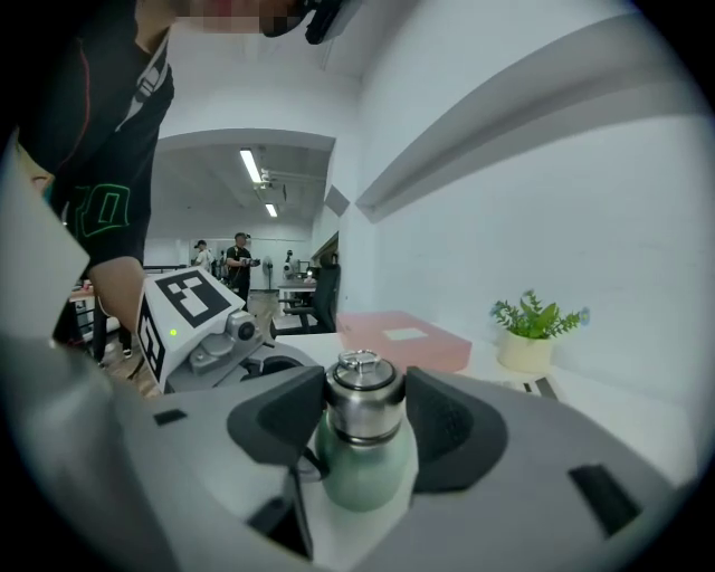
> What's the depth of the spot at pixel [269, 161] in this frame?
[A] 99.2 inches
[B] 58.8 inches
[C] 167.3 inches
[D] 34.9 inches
[A] 99.2 inches
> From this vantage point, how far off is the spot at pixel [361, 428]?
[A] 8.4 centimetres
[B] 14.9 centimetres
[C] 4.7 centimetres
[A] 8.4 centimetres
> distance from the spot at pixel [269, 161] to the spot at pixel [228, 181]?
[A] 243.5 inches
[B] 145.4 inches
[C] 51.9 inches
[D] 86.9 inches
[C] 51.9 inches
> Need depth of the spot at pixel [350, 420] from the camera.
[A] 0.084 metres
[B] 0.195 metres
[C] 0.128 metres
[A] 0.084 metres
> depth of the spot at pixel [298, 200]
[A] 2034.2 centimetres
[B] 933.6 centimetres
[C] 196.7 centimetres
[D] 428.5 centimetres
[D] 428.5 centimetres
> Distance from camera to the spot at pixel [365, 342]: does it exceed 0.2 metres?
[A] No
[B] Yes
[B] Yes
